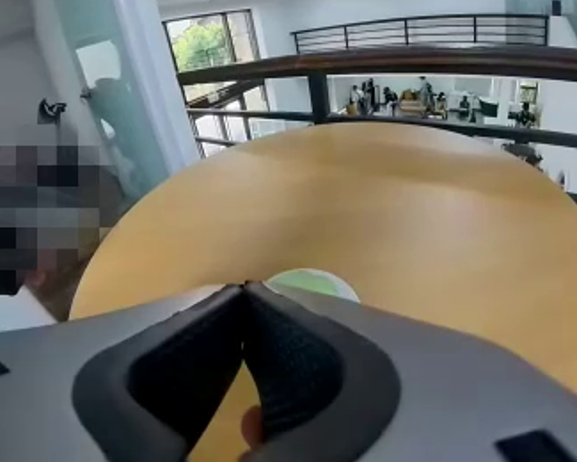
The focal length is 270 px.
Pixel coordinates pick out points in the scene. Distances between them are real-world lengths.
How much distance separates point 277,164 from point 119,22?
1024 millimetres

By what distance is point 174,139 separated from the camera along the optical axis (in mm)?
1218

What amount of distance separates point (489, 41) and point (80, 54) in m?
7.03

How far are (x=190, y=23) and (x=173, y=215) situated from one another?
19.137 feet

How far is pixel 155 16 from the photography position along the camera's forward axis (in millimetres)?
869

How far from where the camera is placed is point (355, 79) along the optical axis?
5682 millimetres

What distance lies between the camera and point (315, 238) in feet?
1.57

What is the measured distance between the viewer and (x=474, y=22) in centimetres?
400.1

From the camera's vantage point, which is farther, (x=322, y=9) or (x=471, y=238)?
(x=322, y=9)

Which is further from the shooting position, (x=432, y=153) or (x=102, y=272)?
(x=432, y=153)

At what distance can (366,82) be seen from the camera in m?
5.51

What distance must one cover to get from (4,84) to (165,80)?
127.66 inches

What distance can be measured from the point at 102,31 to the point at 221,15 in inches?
212.36

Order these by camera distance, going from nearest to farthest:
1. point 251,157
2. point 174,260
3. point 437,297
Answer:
1. point 437,297
2. point 174,260
3. point 251,157

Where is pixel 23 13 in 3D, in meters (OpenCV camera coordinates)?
(-3.320, -2.466, 1.604)

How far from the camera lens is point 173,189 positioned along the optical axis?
0.68m

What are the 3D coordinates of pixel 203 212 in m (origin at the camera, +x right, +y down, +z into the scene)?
(-0.188, -0.036, 0.582)

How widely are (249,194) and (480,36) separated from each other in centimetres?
673.6

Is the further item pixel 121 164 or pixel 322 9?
pixel 322 9

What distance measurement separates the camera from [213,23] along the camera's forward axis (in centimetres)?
461.9

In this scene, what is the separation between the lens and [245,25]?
5204 mm

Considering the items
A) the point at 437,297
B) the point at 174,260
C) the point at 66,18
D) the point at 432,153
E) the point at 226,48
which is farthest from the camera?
the point at 226,48

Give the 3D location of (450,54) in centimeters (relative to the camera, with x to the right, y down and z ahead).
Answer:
(45.9, -43.7, 57.3)
